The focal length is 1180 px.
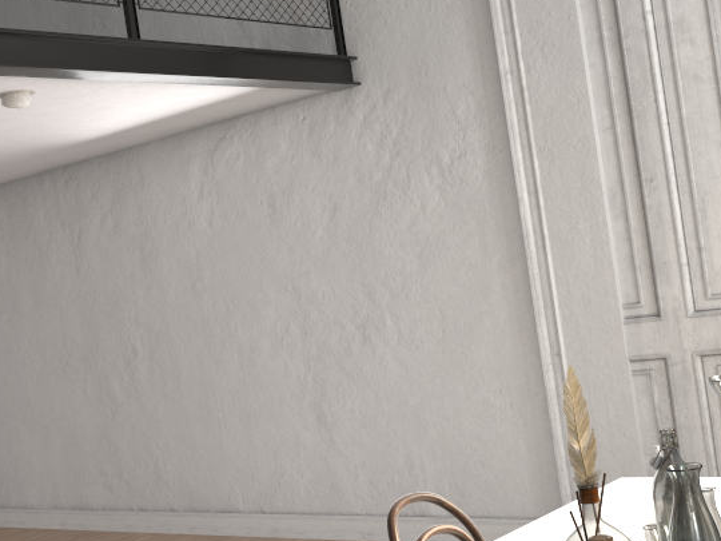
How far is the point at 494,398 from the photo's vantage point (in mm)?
5959

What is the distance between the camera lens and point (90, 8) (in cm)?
754

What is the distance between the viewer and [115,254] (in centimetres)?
760

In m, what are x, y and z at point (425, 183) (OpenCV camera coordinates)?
(0.33, -0.44, 6.10)

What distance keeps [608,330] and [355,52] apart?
1.99 m

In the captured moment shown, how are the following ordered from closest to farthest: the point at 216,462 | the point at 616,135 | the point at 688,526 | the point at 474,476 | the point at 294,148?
the point at 688,526 < the point at 616,135 < the point at 474,476 < the point at 294,148 < the point at 216,462

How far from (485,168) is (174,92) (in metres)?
1.56

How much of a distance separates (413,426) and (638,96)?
206 cm

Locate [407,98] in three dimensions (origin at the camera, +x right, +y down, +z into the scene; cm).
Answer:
(24, -88, 612)

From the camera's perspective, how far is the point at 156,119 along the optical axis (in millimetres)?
6451

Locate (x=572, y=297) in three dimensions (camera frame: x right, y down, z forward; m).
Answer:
(1.00, 0.13, 5.66)

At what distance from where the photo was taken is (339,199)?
644cm

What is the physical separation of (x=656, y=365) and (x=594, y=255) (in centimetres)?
57

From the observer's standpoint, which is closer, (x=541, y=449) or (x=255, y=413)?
(x=541, y=449)

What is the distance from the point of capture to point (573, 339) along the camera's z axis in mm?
5672

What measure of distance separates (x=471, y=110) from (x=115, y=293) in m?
2.91

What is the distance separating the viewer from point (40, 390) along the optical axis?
8.21 m

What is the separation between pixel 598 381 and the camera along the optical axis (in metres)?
5.61

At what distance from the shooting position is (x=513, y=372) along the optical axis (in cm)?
588

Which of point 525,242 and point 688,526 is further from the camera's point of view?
point 525,242

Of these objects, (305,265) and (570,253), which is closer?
(570,253)

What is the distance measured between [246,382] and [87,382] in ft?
4.83

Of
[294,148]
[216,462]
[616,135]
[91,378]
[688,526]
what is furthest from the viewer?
[91,378]
